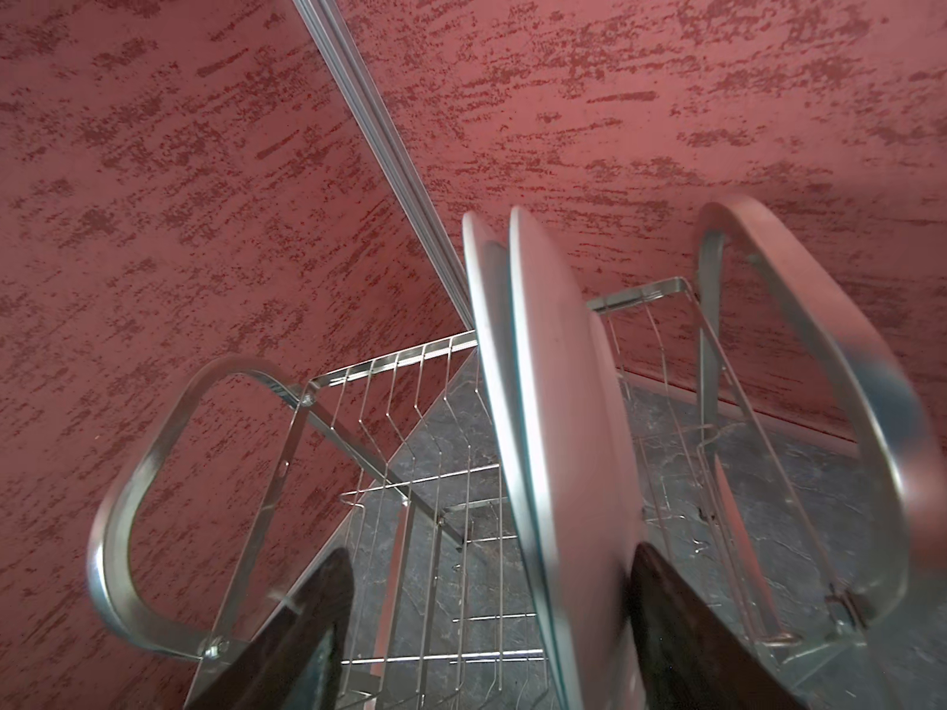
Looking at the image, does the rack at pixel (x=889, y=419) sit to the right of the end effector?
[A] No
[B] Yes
[B]
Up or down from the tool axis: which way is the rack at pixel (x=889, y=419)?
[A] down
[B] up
[B]
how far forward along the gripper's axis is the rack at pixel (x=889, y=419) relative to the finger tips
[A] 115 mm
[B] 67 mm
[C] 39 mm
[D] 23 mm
[D]
